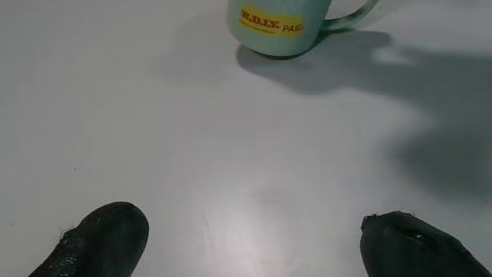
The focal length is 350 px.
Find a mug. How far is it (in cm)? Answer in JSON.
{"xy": [279, 21], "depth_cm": 23.5}
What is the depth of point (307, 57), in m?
0.267
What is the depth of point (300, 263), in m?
0.188
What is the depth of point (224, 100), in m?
0.262
